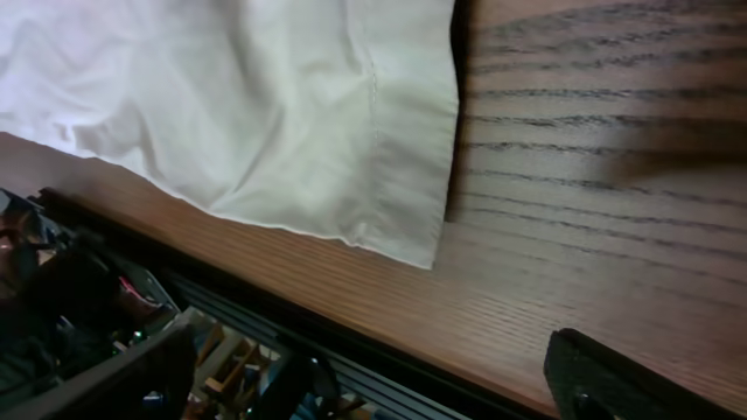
Input: Estimate how far the cloth at (x=273, y=104) sits to the left or right of the gripper tips. Use a full sentence.
Output: For the fingers to line up with the cloth at (x=273, y=104), the hand should shift 3.9 cm to the left.
Input: How far does the hand need to go straight ahead to be even with the cloth at (x=273, y=104)? Use a full sentence.
Output: The gripper's remaining advance to be level with the cloth at (x=273, y=104) is 8.2 cm.
Input: How far do you have to raise or lower the gripper, in its own frame, to point straight at the cloth at (x=273, y=104)? Use a full sentence.
Output: Measured in the wrist cam image, the cloth at (x=273, y=104)'s vertical distance from the end effector's aim line is 4.6 cm up.
